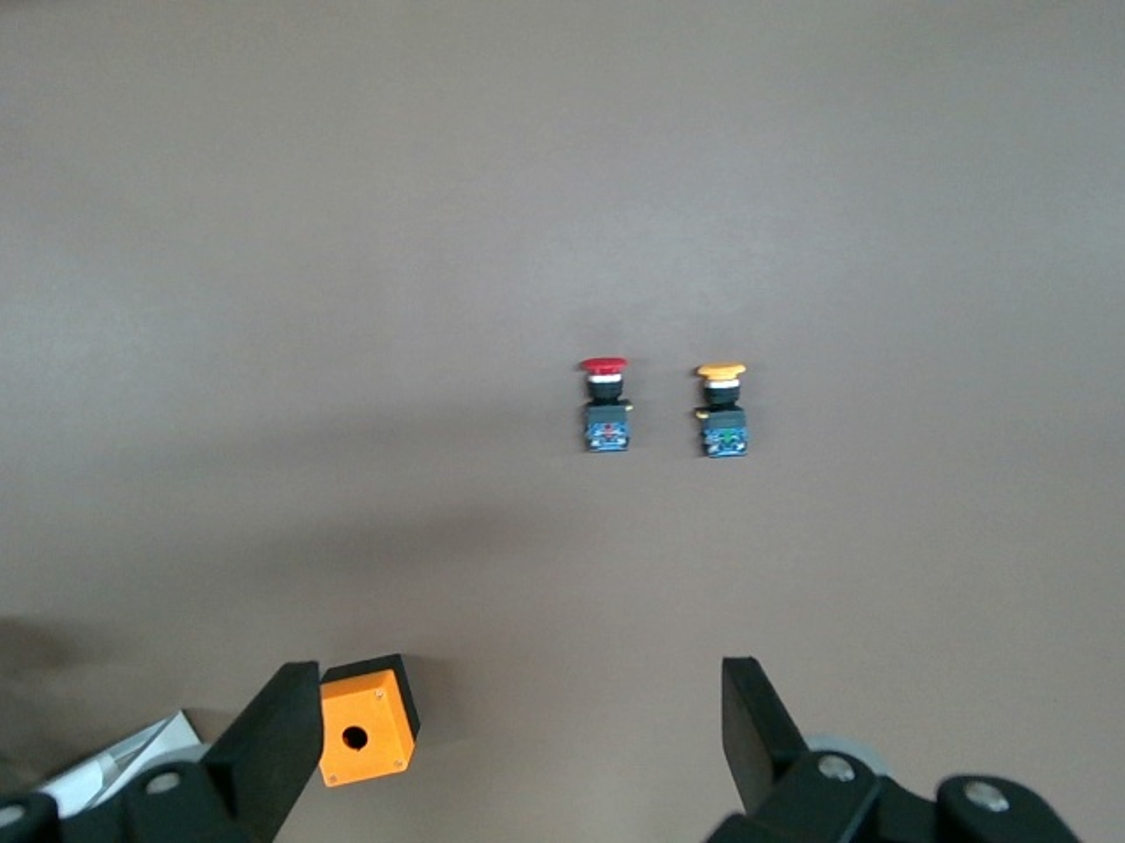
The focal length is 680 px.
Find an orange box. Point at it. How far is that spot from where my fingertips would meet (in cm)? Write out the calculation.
Where the fingertips would meet: at (521, 671), depth ≈ 16.4 cm
Orange box: at (370, 710), depth ≈ 56.4 cm
Forward = object depth − fingertip depth = 56.4 − 16.4 = 40.0 cm
Right of the fingertips ≈ -15.3 cm
Down from the fingertips ≈ 17.9 cm
Total distance = √(forward² + right² + down²) = √(40.0² + (-15.3)² + 17.9²) = 46.4 cm
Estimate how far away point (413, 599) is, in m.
0.62
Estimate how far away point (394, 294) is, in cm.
57.7
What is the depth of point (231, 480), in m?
0.60
